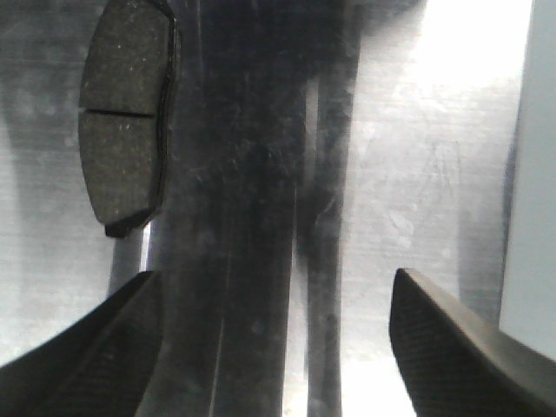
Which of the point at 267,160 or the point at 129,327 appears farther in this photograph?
the point at 267,160

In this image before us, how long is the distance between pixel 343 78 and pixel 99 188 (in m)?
0.12

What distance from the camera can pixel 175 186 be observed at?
0.20 meters

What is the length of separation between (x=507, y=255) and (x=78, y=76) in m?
0.22

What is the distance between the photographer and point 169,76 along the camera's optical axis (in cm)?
18.6

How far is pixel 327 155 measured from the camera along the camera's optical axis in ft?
0.65

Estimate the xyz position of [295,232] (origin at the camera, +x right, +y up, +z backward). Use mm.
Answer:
(9, -18, -205)

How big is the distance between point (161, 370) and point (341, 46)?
0.18m

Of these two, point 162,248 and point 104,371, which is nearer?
point 104,371

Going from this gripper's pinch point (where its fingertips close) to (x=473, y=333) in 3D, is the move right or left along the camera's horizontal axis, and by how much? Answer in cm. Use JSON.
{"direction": "right", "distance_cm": 3.8}

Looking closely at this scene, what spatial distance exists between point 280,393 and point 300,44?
17.0 cm

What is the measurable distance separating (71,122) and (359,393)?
194 mm

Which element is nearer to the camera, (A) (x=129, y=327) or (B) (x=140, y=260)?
(A) (x=129, y=327)

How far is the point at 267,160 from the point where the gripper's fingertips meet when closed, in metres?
0.09

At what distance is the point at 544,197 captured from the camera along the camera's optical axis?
201mm

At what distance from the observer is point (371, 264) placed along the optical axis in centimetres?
20.8

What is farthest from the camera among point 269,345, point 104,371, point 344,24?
point 269,345

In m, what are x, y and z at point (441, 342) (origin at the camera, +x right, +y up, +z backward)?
(0.034, -0.031, -0.090)

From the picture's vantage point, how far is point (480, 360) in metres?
0.07

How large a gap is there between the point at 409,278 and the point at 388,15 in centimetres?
13.1

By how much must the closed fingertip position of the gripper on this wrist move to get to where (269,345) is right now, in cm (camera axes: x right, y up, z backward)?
(-0.4, -4.5, -9.2)

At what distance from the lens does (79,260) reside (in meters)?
0.21

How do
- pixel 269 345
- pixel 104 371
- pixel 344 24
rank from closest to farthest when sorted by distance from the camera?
pixel 104 371 → pixel 344 24 → pixel 269 345

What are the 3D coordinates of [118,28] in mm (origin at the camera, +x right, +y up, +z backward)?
(-69, 72, -187)

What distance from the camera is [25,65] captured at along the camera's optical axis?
201 millimetres

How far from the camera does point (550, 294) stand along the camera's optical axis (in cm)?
20.8

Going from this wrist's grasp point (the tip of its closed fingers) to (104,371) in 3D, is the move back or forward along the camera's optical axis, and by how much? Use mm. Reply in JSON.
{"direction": "back", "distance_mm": 39}
